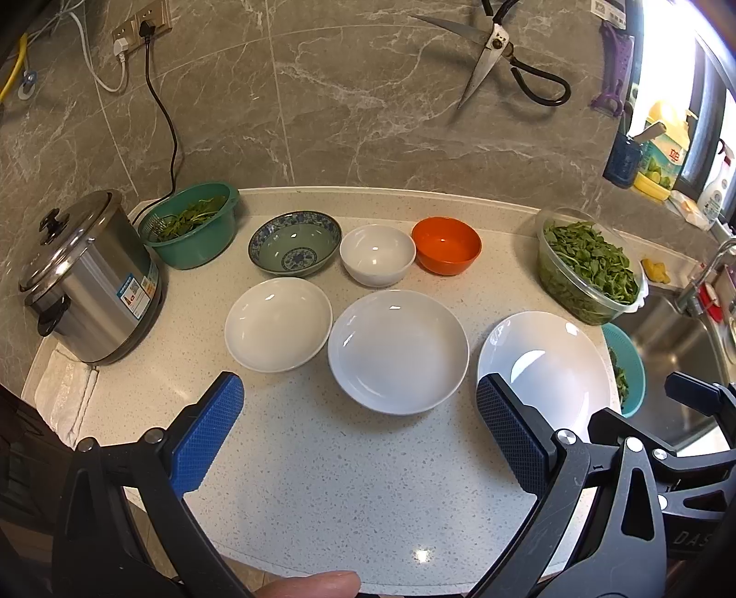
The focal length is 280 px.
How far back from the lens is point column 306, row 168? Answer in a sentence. Point column 306, row 168 lies at roughly 48.5 cm from the camera.
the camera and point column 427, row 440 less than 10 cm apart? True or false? False.
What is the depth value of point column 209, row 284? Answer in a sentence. The z-distance from the camera to point column 209, row 284 is 45.9 cm.
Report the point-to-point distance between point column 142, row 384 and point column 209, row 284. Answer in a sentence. Measured point to point, point column 142, row 384 and point column 209, row 284 are 21.5 cm apart.
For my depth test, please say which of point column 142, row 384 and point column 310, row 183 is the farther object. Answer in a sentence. Seen from the camera, of point column 142, row 384 and point column 310, row 183 the further one is point column 310, row 183.
